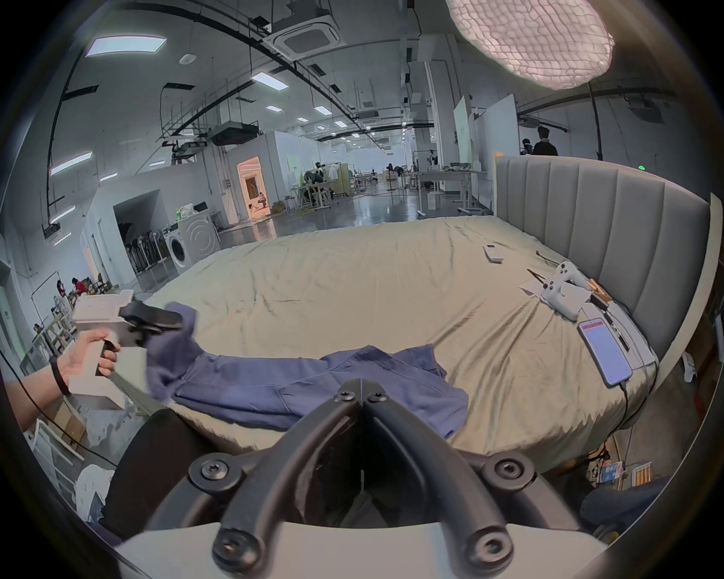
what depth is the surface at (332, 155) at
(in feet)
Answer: 20.7 feet
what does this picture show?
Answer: it shows a gripper's view of a bluish-purple garment on a bed, with someone's hand using another gripper on the left, inside a large workshop-like room.
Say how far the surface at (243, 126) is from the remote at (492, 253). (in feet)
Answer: 26.1 feet
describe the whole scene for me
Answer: a bed with a pale greenish-beige sheet and a grey padded headboard stands in a big open indoor space with bright ceiling lights. a bluish-purple garment lies along the near edge, and a hand on the left holds a white and black gripper device at one end of it. a phone-like device, white gadgets and cables sit by the headboard, and a white front-loading washing machine is off to the left in the background.
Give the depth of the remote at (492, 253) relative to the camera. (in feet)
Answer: 2.0 feet
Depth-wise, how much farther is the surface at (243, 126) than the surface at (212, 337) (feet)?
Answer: 14.5 feet
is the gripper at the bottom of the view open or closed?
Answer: the gripper looks closed, with its fingertips together.
